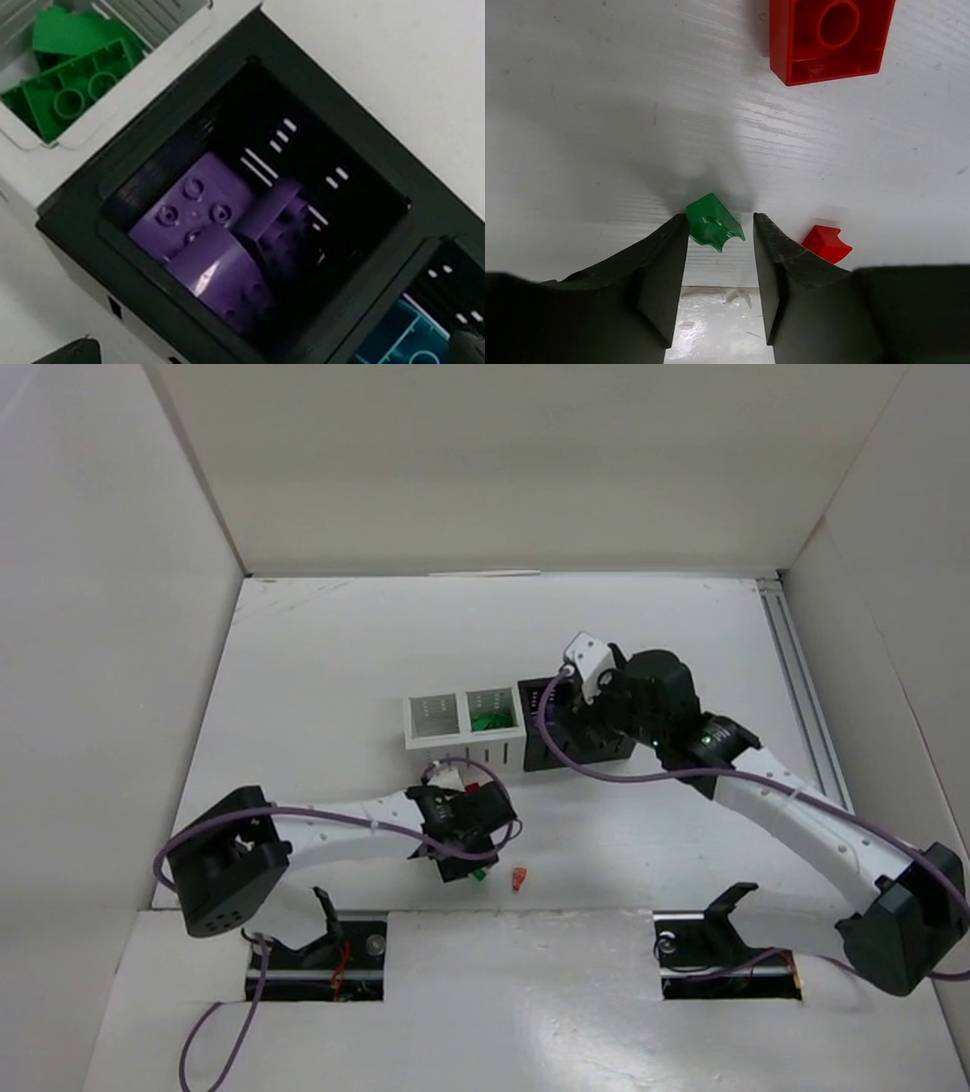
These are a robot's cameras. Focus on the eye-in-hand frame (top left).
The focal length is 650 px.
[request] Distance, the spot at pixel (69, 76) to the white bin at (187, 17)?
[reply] 2.5in.
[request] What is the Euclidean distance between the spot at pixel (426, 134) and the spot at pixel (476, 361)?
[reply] 11.0in.
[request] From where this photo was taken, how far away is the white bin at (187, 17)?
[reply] 9.9in.
